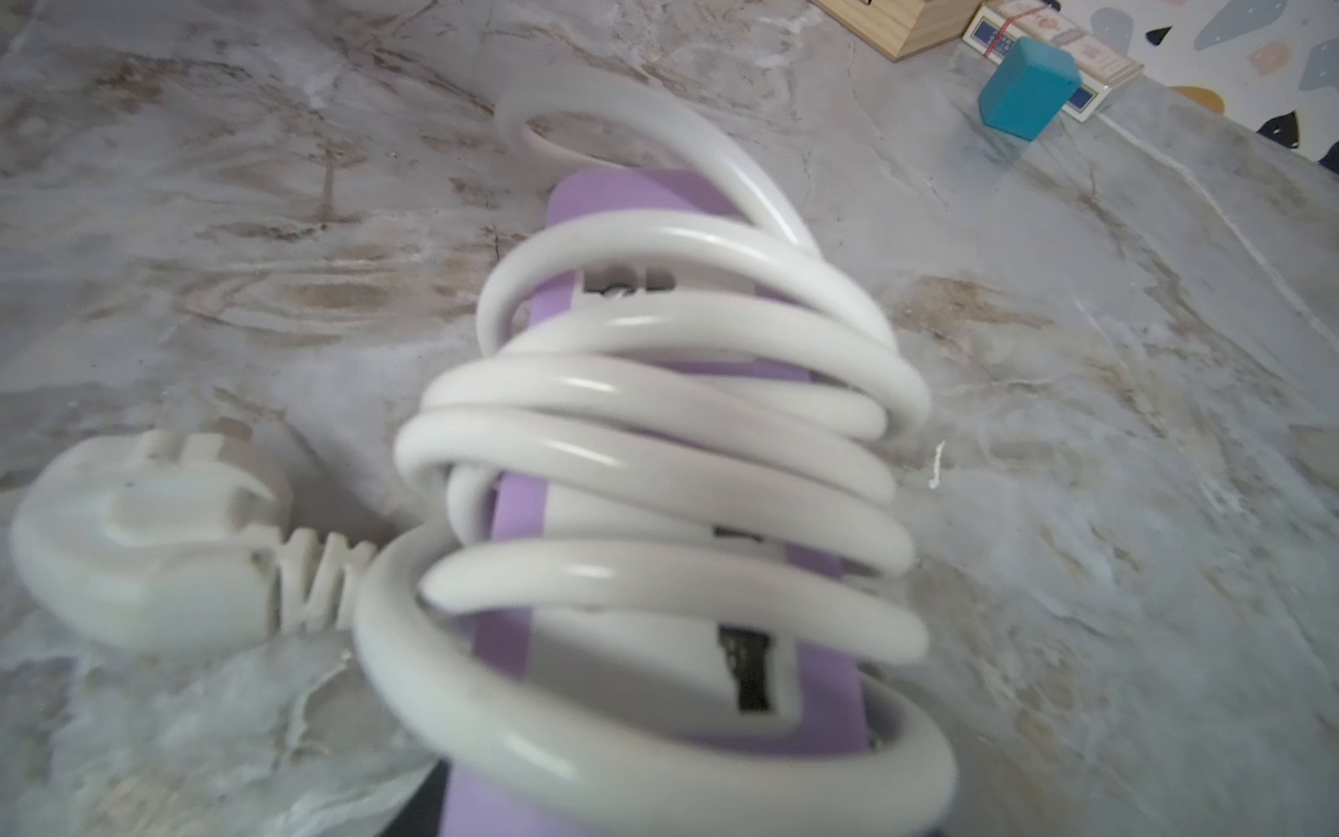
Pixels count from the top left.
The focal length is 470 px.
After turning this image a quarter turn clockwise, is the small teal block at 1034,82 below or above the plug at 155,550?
below
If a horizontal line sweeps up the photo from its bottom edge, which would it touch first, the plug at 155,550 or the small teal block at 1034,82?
the plug
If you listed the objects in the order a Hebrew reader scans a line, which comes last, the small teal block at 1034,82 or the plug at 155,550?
the plug
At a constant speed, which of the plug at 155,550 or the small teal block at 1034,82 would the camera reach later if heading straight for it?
the small teal block
